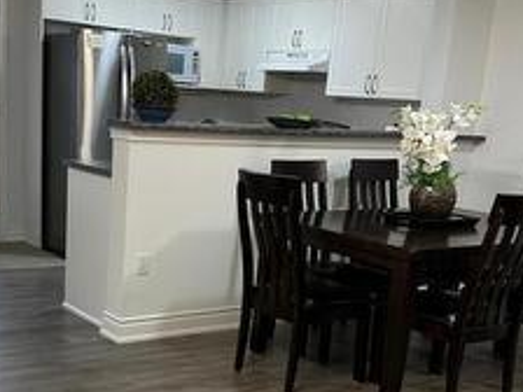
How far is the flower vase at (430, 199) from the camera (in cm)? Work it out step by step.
Edges: (408, 202), (456, 202)
Actual size: about 23.7 cm
Size in the image = 456 - 408 = 48 px
Focal length: about 800 px
Distance = focal length * actual size / size in the image = 800 * 23.7 / 48 = 395.0 cm
